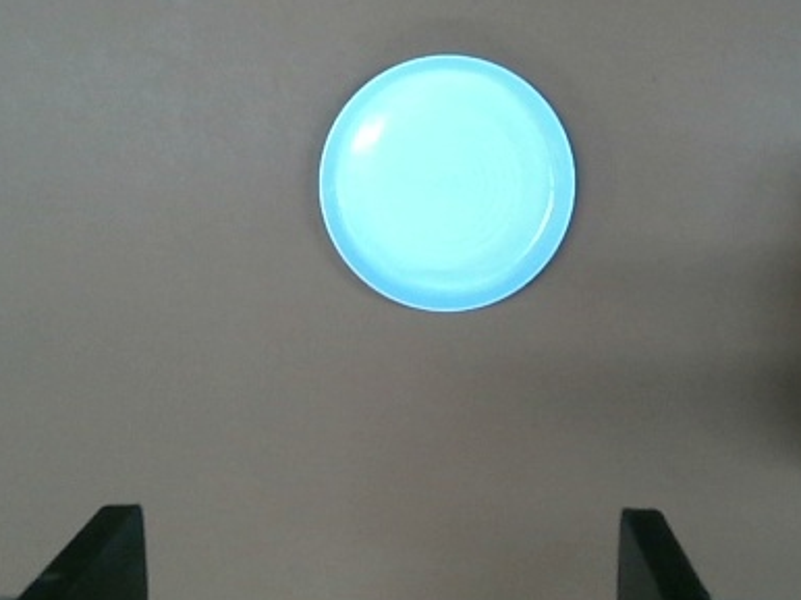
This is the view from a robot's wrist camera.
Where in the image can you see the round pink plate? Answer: I don't see a round pink plate.
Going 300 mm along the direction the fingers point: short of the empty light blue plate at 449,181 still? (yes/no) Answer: Yes
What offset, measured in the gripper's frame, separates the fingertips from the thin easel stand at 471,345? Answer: This photo doesn't show any thin easel stand.
